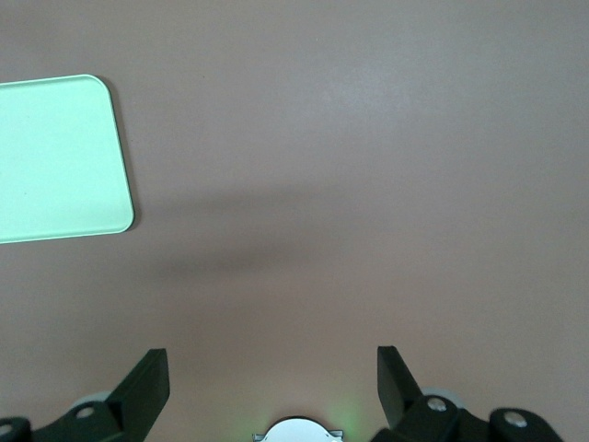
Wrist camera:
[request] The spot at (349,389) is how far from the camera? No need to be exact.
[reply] 0.70m
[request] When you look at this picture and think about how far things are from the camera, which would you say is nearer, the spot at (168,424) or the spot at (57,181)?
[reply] The spot at (57,181)
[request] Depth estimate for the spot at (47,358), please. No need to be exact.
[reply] 0.71m
